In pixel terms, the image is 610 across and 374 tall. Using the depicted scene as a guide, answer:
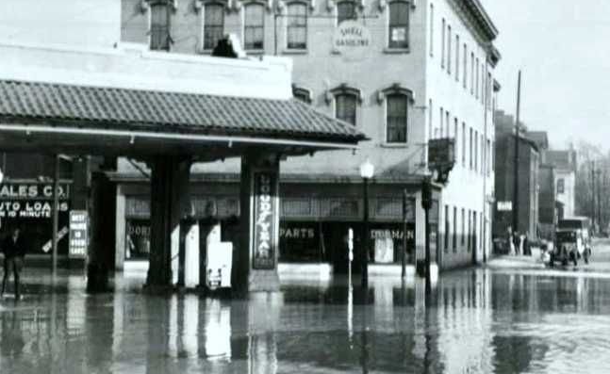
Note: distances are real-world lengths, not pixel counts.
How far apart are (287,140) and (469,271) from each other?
1890cm

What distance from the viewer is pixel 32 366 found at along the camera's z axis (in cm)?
1473

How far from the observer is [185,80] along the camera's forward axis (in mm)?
28428

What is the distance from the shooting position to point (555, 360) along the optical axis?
15.6 m

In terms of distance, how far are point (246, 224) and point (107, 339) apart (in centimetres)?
1076

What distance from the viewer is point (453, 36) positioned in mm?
42419

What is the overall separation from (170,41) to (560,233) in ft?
81.2

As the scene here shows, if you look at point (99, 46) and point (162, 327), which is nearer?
point (162, 327)

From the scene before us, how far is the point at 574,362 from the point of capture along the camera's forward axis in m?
15.4

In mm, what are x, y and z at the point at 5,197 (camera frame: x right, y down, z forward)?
(-12660, 434, 49116)

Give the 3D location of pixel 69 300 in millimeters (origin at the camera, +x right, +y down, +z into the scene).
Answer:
(-5472, 2650, 26964)

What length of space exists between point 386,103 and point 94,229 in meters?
13.8

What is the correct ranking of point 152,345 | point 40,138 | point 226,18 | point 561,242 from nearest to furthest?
point 152,345, point 40,138, point 226,18, point 561,242

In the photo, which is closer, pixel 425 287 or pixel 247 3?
pixel 425 287

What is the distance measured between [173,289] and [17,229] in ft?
13.6

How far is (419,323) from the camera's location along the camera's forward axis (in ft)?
70.2

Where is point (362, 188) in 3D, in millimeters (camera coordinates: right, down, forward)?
(2032, 65, 40452)

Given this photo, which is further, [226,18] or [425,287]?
[226,18]

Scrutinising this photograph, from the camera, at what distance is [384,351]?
16.6 m

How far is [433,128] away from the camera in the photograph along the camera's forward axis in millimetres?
40579

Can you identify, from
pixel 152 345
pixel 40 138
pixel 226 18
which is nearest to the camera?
pixel 152 345

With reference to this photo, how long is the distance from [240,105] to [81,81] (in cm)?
395

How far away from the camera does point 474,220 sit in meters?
50.8
